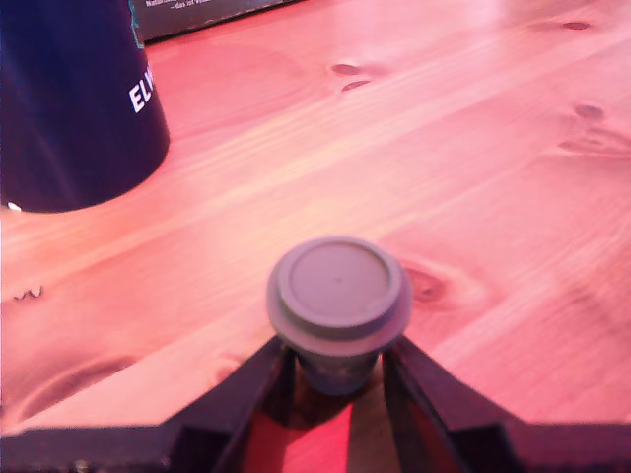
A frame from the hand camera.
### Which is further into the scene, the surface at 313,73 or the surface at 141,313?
the surface at 313,73

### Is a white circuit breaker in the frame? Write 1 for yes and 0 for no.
0

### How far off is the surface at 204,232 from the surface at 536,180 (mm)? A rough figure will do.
142 mm

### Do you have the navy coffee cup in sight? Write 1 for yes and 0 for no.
1

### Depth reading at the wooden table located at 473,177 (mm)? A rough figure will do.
196 mm

